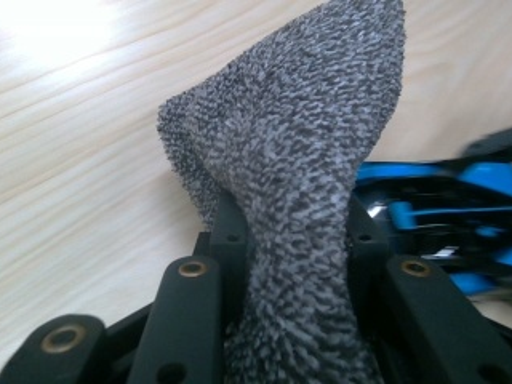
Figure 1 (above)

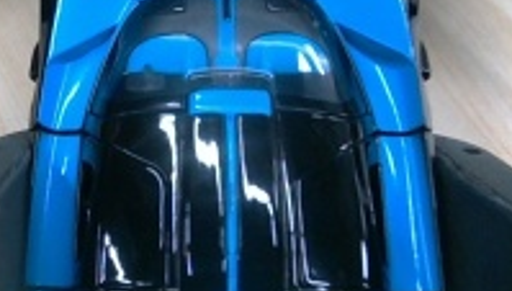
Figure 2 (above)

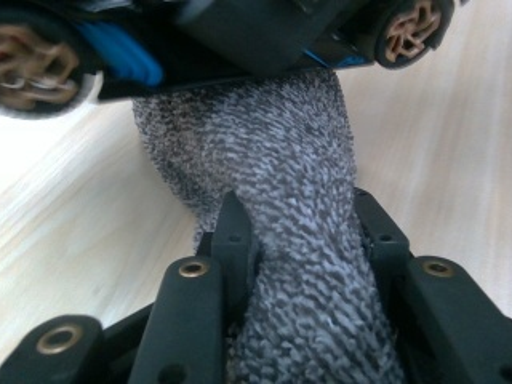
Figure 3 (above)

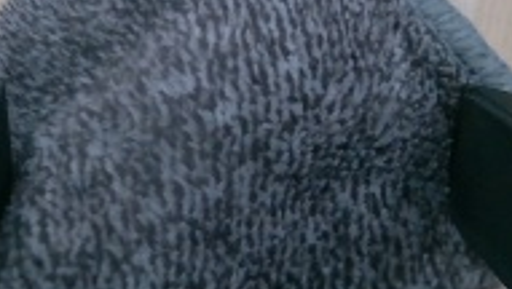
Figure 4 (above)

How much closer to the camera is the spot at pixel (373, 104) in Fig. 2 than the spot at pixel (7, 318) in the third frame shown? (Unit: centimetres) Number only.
3.6
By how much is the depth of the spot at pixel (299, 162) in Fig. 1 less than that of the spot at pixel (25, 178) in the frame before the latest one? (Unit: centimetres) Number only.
7.1
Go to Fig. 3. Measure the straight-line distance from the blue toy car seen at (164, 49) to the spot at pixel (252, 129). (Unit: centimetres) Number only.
2.6
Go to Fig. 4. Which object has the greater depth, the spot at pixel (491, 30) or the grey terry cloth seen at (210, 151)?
spot at pixel (491, 30)
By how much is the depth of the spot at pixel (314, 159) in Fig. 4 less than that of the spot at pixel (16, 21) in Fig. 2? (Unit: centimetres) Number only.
6.4
